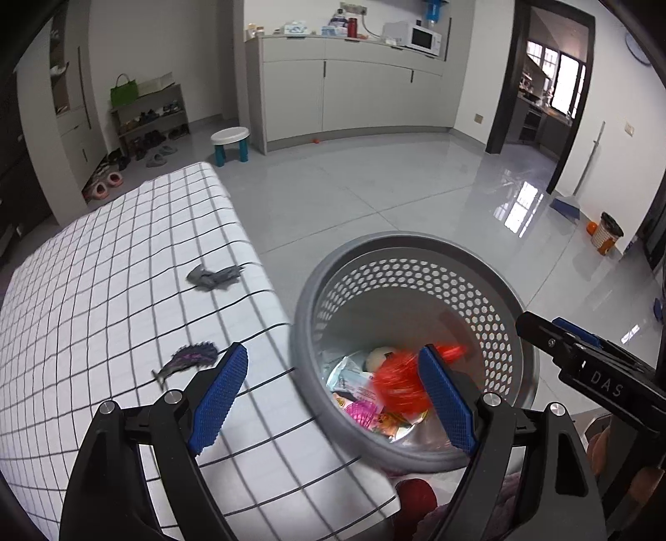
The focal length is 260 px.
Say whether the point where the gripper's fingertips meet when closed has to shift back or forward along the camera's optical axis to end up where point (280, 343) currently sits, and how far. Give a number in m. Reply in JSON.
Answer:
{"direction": "forward", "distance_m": 0.095}

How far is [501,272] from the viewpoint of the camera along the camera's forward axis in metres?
0.927

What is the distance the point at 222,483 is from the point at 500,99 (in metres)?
2.904

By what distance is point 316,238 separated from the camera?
3.295ft

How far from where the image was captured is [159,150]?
167.0cm

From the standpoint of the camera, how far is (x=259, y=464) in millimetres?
155

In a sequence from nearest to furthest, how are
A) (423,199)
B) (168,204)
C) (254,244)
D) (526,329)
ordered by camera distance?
(526,329), (168,204), (254,244), (423,199)

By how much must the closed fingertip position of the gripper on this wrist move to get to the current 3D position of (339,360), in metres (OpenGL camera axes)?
(0.010, -0.114, -0.316)

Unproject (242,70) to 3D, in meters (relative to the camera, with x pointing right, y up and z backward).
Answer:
(-0.655, 1.496, -1.286)

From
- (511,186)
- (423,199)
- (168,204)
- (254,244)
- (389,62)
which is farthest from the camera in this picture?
(511,186)

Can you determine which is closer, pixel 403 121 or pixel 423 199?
pixel 423 199

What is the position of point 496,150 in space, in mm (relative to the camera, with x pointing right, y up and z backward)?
(1724, 1349, -2040)

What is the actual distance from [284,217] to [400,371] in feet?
2.898

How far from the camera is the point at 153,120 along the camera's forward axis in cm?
171.6

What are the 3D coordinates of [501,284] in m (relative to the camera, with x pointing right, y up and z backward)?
(0.207, -0.007, -0.266)

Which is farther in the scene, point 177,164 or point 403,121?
point 403,121

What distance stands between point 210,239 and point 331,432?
280 millimetres

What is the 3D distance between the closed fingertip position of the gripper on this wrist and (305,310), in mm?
93

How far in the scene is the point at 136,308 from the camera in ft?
0.786

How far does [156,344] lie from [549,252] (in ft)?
5.441

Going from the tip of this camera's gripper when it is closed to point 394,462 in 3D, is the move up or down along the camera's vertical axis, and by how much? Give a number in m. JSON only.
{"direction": "down", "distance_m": 0.097}

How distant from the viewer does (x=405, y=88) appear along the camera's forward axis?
162.1cm

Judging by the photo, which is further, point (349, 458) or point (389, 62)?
point (389, 62)

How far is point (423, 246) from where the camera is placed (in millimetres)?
308

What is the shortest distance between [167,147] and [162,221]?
210.6 cm

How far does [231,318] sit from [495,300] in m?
0.311

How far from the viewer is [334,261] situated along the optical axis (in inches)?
10.19
